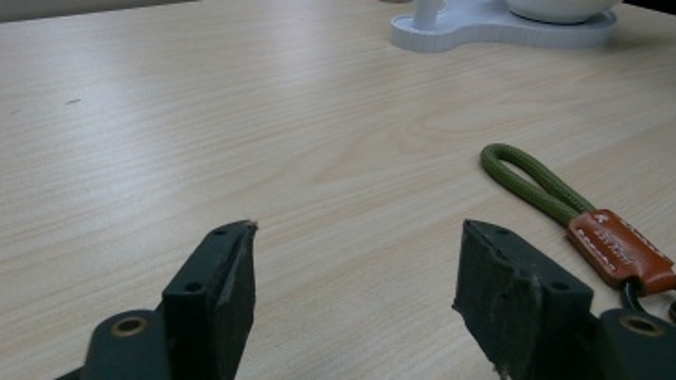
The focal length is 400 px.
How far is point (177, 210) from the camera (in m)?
0.181
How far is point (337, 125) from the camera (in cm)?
24.3
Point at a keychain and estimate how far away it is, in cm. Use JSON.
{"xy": [629, 261], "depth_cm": 15.4}
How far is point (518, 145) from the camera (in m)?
0.235
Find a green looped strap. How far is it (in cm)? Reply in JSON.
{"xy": [555, 199], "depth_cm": 18.6}
